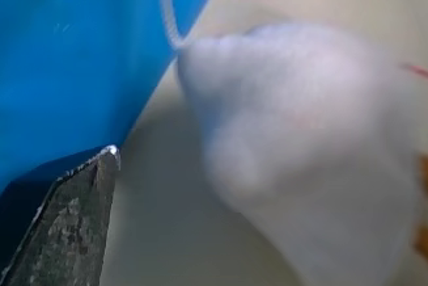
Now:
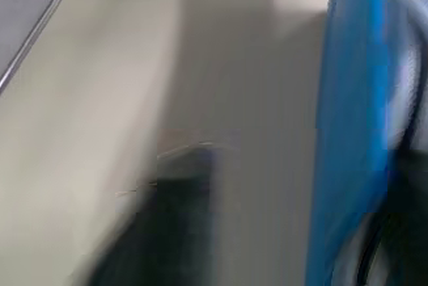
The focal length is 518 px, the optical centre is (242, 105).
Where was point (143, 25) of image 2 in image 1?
out of view
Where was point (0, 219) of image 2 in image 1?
out of view
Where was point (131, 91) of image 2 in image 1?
out of view
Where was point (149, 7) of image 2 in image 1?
out of view
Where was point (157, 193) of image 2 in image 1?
on the gripper
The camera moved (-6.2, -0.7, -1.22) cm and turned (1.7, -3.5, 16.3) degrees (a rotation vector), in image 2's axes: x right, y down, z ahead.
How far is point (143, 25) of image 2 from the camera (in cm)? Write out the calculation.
Match in image 1: out of view, so can't triangulate
Estimated depth ≈ 23.0 cm
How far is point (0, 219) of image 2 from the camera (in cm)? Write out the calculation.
Match in image 1: out of view, so can't triangulate
Estimated depth ≈ 15.4 cm
